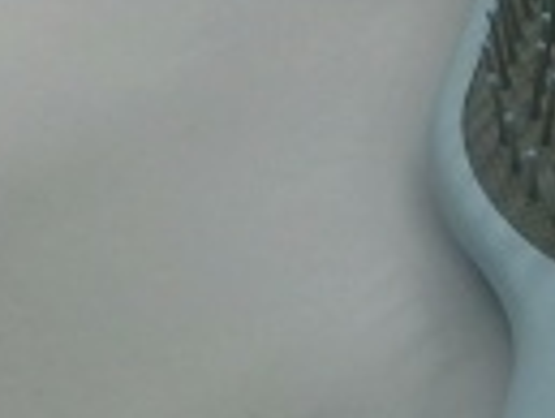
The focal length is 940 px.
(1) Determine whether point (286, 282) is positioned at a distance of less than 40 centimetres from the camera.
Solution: yes
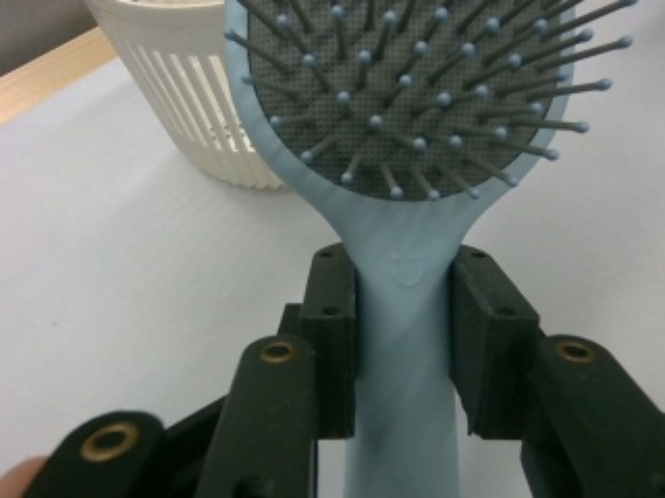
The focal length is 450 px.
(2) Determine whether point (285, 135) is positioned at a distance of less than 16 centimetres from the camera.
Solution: yes
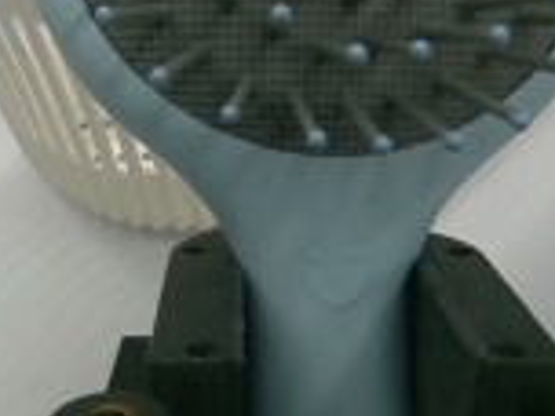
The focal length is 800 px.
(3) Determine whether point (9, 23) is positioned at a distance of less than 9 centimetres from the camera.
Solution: no
